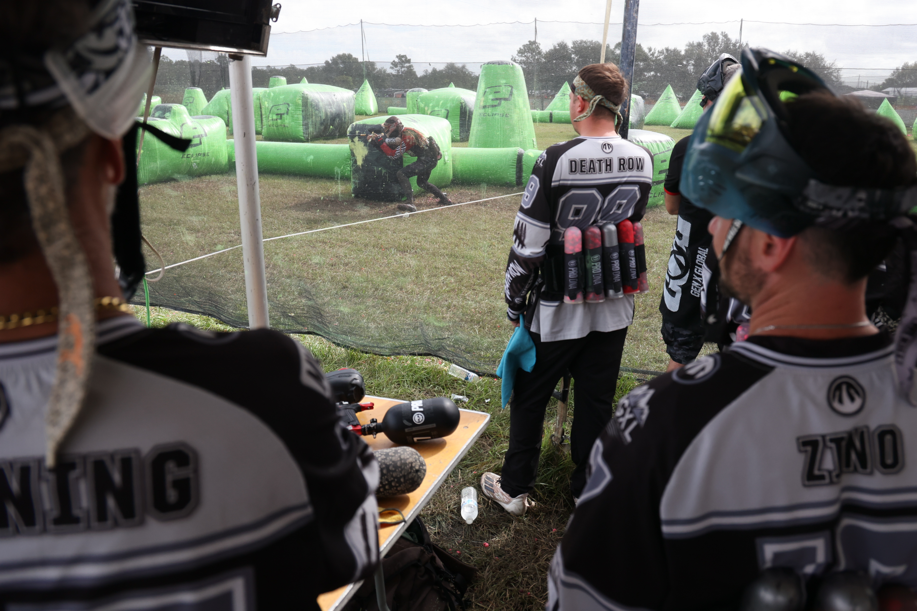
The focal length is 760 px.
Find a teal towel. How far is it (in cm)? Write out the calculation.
Pixel: (515, 360)
Endpoints: (501, 406), (523, 317)
Size in pixels = sqrt((523 - 501)**2 + (406 - 317)**2) = 92 px
Real size ~ 37.4 cm
Distance = focal length * real size / size in pixels = 760 * 37.4 / 92 = 309.0 cm
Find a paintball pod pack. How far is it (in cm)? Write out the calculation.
Pixel: (599, 263)
Endpoints: (546, 281), (645, 248)
Size in pixels = sqrt((645 - 546)**2 + (281 - 248)**2) = 104 px
Real size ~ 41.2 cm
Distance = focal length * real size / size in pixels = 760 * 41.2 / 104 = 301.1 cm
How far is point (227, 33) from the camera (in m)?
2.50
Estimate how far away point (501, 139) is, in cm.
452.9
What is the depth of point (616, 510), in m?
1.56
